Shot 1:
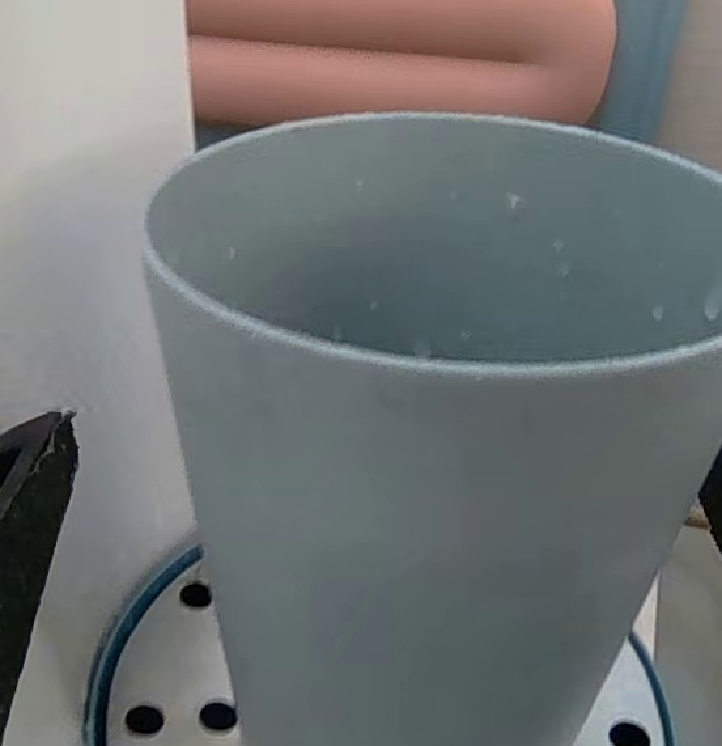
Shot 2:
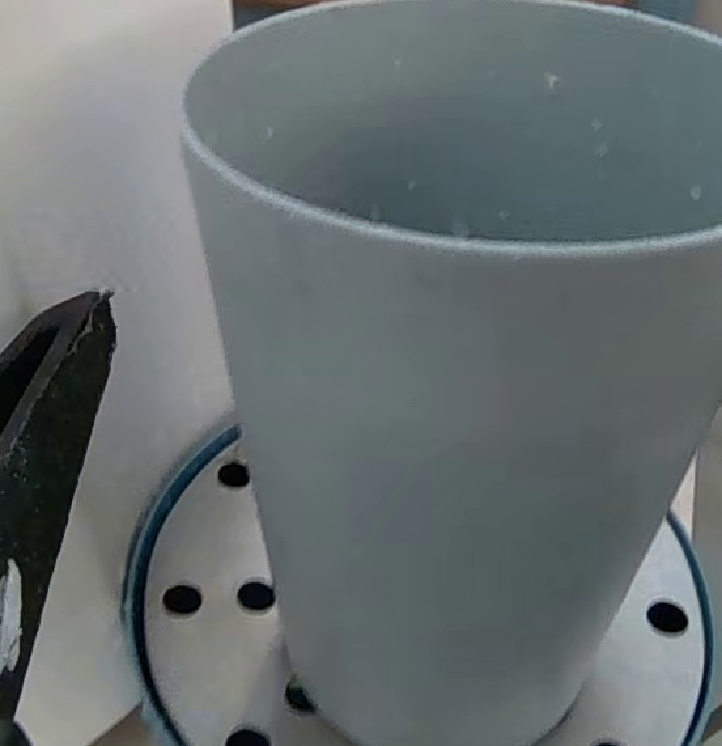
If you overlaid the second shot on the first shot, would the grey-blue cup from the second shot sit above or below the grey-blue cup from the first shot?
above

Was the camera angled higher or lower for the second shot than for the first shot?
lower

